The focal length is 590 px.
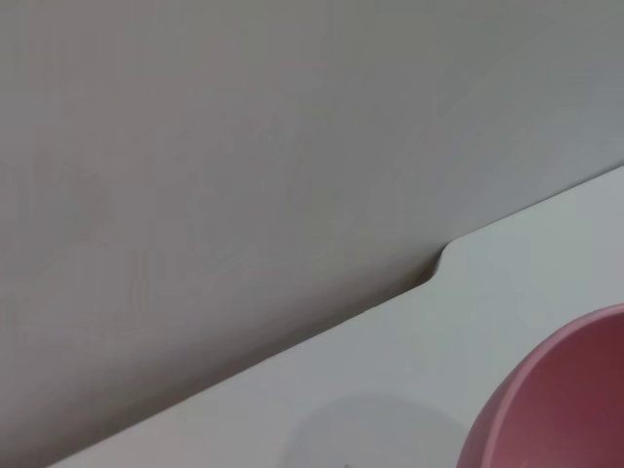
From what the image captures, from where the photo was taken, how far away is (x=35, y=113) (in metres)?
0.201

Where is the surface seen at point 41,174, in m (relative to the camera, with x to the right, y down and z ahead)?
(-0.095, -0.023, 0.217)

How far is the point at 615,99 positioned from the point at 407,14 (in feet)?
0.999

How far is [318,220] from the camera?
0.345m

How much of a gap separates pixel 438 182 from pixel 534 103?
89mm

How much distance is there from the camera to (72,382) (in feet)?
0.999

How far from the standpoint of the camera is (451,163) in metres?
0.398

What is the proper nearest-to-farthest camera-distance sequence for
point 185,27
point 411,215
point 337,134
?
point 185,27
point 337,134
point 411,215

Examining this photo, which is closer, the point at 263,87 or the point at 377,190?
the point at 263,87

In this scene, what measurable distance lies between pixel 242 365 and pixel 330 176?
15.2cm

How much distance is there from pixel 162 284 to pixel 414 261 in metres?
0.229

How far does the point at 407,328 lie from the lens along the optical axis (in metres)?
0.405

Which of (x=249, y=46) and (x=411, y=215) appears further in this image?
(x=411, y=215)

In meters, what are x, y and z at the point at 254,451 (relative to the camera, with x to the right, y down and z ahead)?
(-0.027, 0.116, 0.321)

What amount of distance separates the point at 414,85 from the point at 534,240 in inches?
9.52

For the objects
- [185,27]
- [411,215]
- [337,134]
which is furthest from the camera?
[411,215]

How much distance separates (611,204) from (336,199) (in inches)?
13.71

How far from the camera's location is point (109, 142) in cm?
22.5

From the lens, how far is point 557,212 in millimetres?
537

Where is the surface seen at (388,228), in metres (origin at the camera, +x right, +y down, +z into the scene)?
(0.057, -0.005, 0.404)

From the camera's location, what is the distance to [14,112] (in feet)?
0.644

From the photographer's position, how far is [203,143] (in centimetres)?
25.4

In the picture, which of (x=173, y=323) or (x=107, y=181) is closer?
(x=107, y=181)
